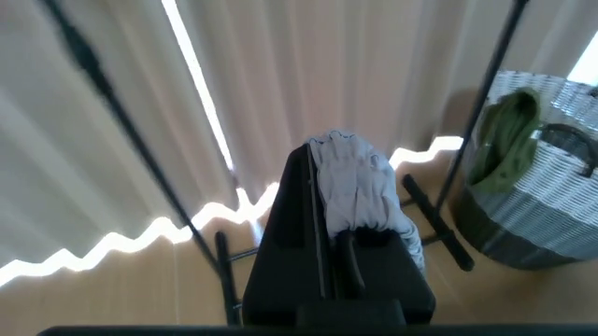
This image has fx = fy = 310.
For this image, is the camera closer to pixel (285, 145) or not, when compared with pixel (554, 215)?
No
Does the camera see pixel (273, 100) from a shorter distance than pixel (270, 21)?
No
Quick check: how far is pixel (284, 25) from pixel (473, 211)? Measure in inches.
29.5 inches
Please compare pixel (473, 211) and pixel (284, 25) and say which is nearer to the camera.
Pixel (284, 25)
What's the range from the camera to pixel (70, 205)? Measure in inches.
37.3 inches
